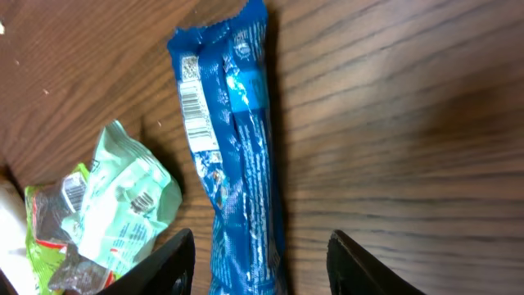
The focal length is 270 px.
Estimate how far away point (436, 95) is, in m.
0.110
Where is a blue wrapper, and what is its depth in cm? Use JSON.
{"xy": [217, 50], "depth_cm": 11.9}
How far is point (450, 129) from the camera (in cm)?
11.1
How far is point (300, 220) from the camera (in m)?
0.157
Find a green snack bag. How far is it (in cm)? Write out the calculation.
Location: (133, 196)
Edges: (88, 184), (172, 221)
Apparent size = √((172 − 88)² + (221 − 184)²) = 92 px
Real size ≈ 6.0 cm
Depth = focal length × real size ÷ apparent size = 270 × 6.0 ÷ 92 = 17.6 cm
